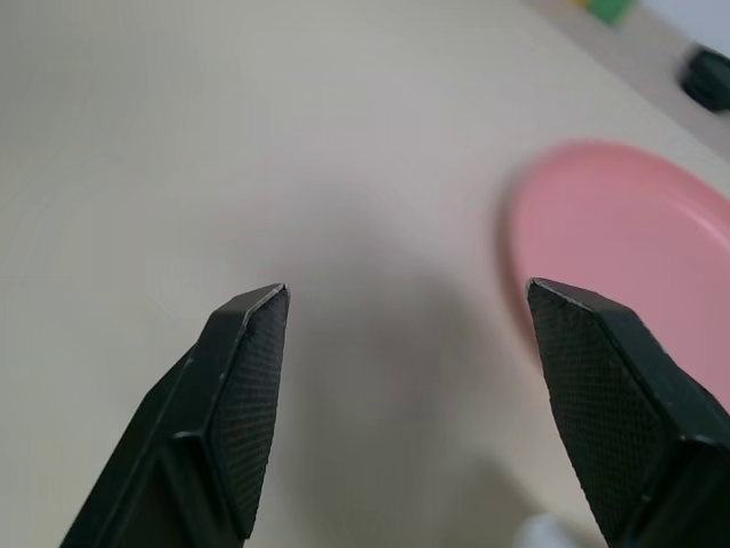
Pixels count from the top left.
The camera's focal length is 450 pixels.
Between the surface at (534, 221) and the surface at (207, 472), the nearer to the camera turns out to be the surface at (207, 472).
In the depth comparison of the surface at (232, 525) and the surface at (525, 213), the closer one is the surface at (232, 525).
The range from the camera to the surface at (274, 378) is 9 cm.
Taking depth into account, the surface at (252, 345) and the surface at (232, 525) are 3 cm apart.
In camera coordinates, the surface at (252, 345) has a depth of 7 cm.
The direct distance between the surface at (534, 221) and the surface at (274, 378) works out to 18 cm.
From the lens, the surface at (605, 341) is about 7 cm away.
